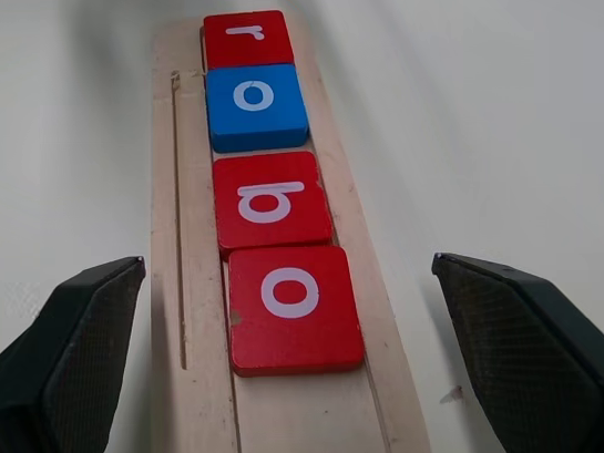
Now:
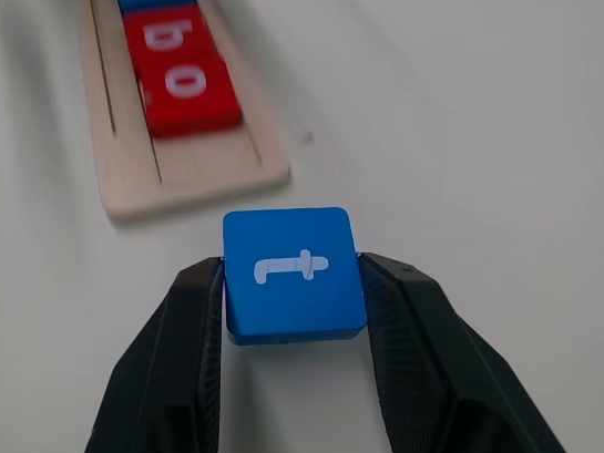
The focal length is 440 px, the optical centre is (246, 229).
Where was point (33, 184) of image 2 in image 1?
hidden
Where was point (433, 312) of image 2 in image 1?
on the gripper
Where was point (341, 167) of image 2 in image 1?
hidden
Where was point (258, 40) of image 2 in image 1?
[375, 151]
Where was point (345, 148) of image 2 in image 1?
hidden
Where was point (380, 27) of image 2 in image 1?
[539, 144]
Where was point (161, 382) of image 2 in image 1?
on the gripper
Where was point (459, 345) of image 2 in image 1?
on the gripper
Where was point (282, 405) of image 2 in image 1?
out of view
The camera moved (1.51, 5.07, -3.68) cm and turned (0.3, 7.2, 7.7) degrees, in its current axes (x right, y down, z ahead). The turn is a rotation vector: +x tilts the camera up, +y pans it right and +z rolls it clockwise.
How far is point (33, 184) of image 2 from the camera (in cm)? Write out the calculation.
Same point in image 1: hidden, so can't triangulate
Estimated depth ~ 14.6 cm
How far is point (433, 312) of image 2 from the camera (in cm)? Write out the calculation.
Same point in image 1: it moves with the camera, so can't triangulate
Estimated depth ~ 7.2 cm
